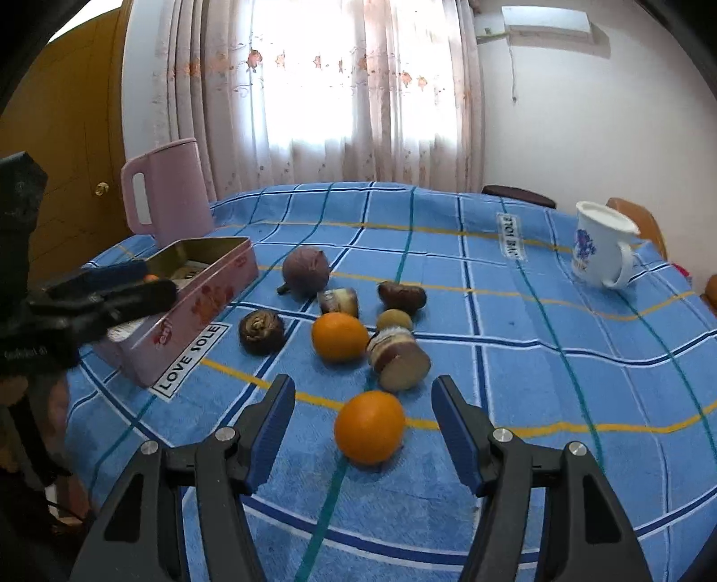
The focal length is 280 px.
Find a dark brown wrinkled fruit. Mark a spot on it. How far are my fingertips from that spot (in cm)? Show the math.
Where the fingertips would meet: at (363, 384), depth ≈ 12.9 cm
Dark brown wrinkled fruit: at (397, 296), depth ≈ 22.5 cm
Ahead = object depth - fingertip depth = 22.5 - 12.9 = 9.6 cm
Right of the fingertips ≈ 2.8 cm
Down from the fingertips ≈ -4.7 cm
Distance = √(ahead² + right² + down²) = √(9.6² + 2.8² + (-4.7)²) = 11.0 cm
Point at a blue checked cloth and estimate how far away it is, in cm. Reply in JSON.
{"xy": [563, 360], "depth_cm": 17.0}
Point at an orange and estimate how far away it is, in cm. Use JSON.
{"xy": [369, 425], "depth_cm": 12.1}
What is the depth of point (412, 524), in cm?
9.9
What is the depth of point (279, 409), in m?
0.10
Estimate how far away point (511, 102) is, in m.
1.62
